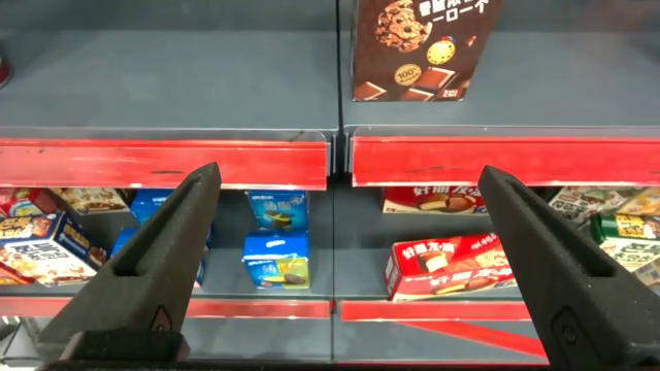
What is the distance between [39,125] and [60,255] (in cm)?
32.5

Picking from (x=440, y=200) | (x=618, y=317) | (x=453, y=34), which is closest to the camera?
(x=618, y=317)

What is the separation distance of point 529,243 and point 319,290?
509 millimetres

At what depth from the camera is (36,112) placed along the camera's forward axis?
273 mm

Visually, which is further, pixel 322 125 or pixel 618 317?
pixel 322 125

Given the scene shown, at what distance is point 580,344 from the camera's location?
74 millimetres

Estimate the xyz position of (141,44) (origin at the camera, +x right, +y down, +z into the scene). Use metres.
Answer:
(-0.184, -0.139, 0.331)

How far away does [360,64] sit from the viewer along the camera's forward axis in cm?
25.2

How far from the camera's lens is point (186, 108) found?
0.28 metres

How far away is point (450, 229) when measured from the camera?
0.63 metres

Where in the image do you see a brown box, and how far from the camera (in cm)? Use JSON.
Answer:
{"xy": [423, 46], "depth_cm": 24.0}

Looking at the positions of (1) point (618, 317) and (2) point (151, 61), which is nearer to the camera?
(1) point (618, 317)

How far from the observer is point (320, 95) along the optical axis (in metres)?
0.30

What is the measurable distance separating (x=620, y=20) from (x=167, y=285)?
46.7 cm

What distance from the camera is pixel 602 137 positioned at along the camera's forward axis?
25.9 centimetres

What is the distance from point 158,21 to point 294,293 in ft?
1.41

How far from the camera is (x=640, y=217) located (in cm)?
50.2

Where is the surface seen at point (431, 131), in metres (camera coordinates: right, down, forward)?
(0.081, -0.042, 0.264)
